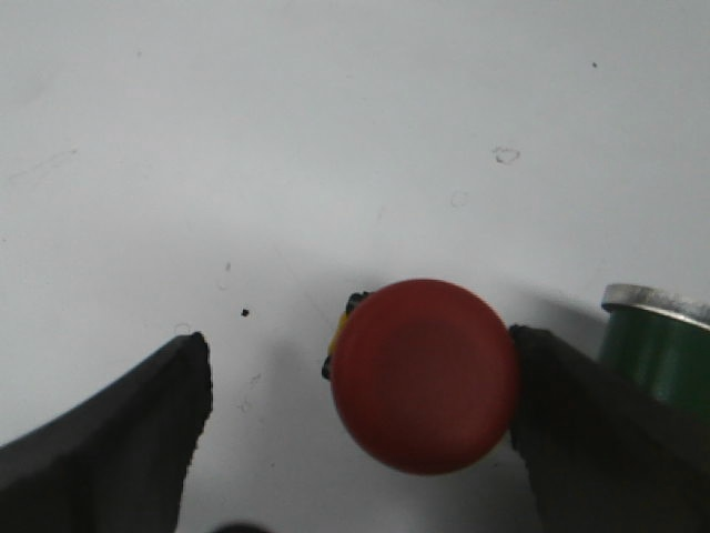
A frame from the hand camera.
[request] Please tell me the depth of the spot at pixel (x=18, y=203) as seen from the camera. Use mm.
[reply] Looks like 190mm.
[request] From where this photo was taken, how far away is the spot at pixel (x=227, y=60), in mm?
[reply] Estimated at 199mm.
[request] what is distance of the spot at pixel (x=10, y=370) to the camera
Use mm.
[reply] Maybe 182mm.
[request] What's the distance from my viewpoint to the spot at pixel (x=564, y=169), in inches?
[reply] The depth is 7.7in.
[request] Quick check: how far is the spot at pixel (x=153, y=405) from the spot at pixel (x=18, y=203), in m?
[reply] That's roughly 0.139m.
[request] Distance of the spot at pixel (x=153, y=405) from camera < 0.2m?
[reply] yes
